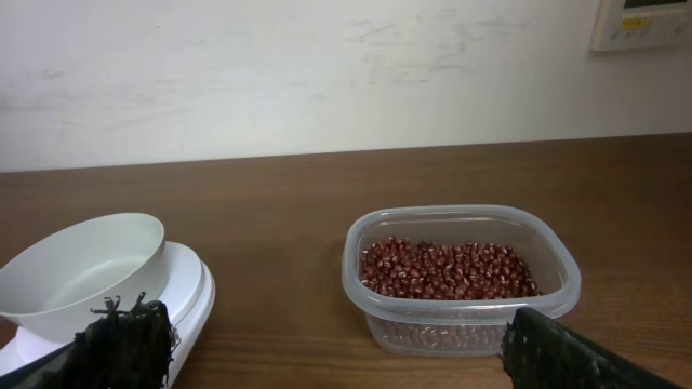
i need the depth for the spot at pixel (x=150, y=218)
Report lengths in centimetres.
Roughly 31.3 centimetres from the viewpoint.
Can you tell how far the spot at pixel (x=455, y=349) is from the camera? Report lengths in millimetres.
I'd say 254 millimetres.
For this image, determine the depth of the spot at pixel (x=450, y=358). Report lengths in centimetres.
About 26.4 centimetres.
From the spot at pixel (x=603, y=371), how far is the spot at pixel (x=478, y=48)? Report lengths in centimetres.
Around 55.7 centimetres, point to point.
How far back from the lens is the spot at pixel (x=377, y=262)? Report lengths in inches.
Close to 11.2 inches.
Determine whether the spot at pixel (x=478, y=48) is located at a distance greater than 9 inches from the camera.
yep
